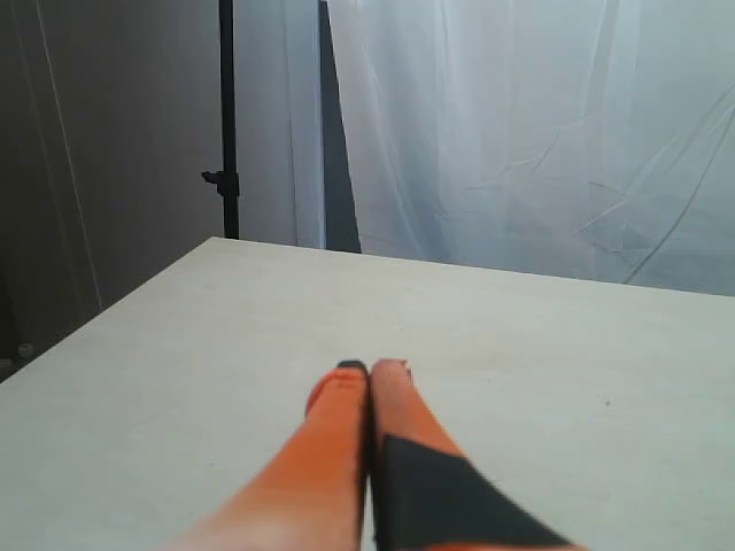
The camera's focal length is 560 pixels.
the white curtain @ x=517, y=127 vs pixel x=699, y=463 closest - pixel x=699, y=463
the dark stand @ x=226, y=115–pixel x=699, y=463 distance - 0.677 meters
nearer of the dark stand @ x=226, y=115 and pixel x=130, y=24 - the dark stand @ x=226, y=115
